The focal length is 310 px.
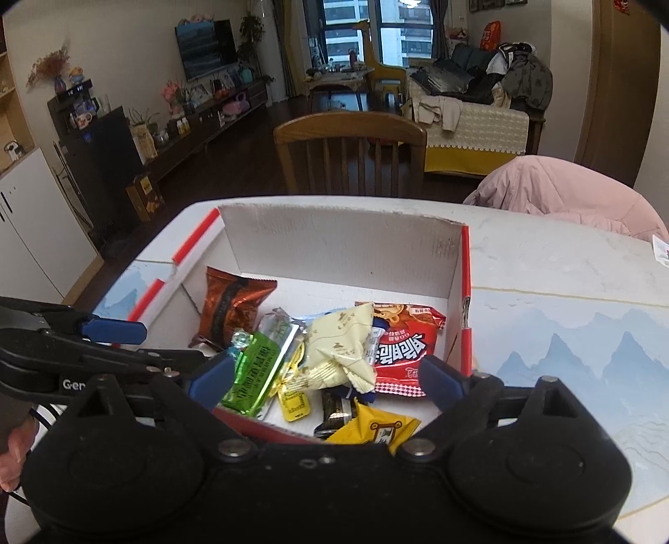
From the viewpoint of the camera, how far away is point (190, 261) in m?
0.304

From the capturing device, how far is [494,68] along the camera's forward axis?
1.419 metres

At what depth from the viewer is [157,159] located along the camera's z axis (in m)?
2.151

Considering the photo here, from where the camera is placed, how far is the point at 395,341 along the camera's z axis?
0.283m

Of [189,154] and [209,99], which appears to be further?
[209,99]

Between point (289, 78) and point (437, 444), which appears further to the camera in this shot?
point (289, 78)

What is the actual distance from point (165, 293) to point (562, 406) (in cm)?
31.1

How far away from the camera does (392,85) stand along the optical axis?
140.50 inches

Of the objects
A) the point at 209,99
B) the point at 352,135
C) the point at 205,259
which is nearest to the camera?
the point at 205,259

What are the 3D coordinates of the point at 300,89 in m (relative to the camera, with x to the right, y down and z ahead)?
(-0.418, -2.947, 4.032)

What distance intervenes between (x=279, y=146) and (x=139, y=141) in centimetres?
191.0

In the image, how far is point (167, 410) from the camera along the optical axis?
67 millimetres

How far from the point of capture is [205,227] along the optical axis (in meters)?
0.327

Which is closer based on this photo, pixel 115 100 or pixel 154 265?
pixel 154 265

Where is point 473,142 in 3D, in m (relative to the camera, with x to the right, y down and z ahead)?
(0.844, -0.835, 1.542)

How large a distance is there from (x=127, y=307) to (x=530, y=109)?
207.7cm

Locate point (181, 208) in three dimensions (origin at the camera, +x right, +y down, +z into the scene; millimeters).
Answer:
(-1099, -576, 2104)

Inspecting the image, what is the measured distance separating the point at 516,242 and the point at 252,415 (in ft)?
1.362

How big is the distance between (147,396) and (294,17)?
16.663ft

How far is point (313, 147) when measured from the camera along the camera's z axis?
3.233 feet

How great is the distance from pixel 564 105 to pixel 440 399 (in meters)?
2.133

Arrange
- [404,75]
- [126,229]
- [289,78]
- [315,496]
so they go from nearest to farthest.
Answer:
1. [315,496]
2. [126,229]
3. [404,75]
4. [289,78]

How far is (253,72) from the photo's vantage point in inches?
138.12
